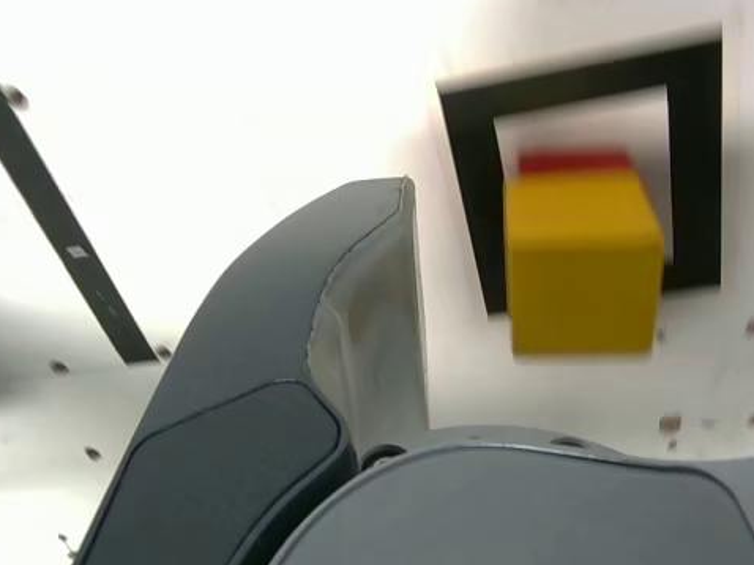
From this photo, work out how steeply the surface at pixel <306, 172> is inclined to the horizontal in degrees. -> 0
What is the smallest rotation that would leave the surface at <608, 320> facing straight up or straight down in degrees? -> 1
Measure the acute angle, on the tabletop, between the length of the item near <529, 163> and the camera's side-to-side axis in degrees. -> 8
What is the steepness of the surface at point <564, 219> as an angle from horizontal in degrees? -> 89
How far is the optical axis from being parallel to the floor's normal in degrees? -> 36
